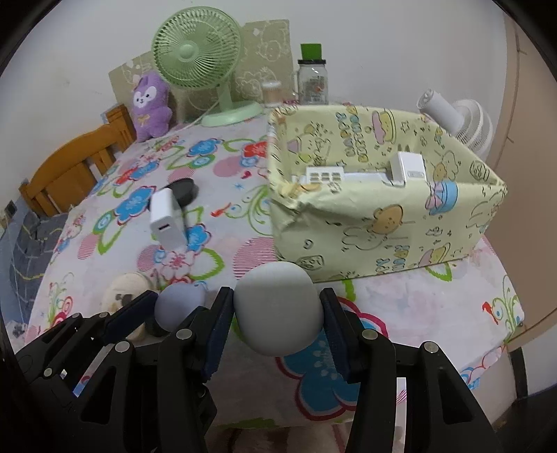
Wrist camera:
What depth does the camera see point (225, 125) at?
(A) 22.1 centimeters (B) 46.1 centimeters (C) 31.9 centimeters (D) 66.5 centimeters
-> B
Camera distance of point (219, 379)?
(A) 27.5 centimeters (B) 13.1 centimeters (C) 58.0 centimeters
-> B
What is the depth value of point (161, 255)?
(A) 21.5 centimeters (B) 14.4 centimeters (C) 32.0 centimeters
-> A
